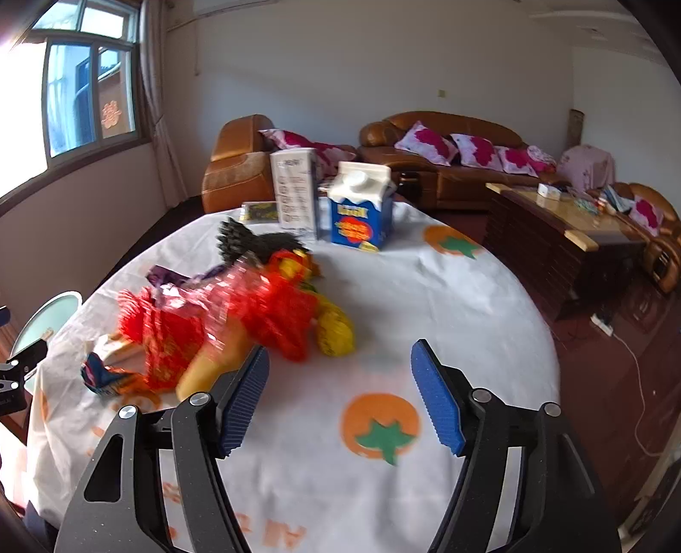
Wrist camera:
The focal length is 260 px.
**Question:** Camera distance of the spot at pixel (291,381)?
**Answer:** I'd say 7.5 in.

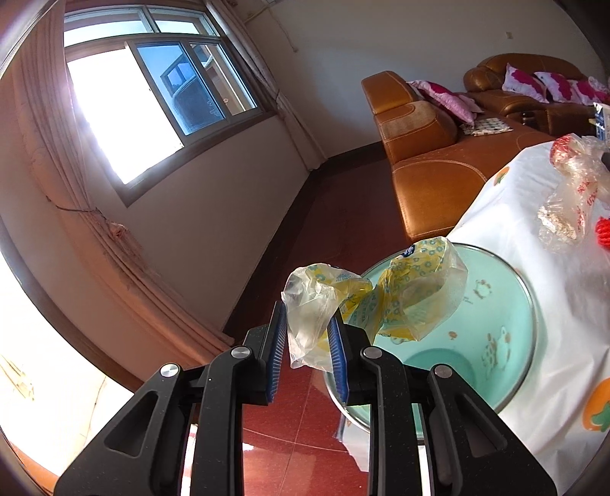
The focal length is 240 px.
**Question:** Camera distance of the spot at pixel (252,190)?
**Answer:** I'd say 62.1 in.

